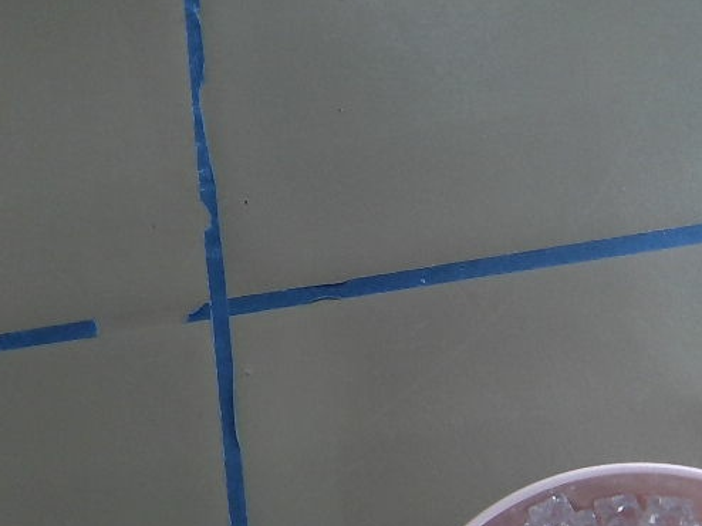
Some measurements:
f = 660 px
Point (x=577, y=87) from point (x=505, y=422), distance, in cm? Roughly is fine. About 19cm, straight-line.
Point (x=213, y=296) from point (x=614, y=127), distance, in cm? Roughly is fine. About 24cm, straight-line.
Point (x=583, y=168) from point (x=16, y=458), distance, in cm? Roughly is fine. About 35cm, straight-line.
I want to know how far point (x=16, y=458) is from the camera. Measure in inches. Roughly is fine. Roughly 15in from the viewpoint.
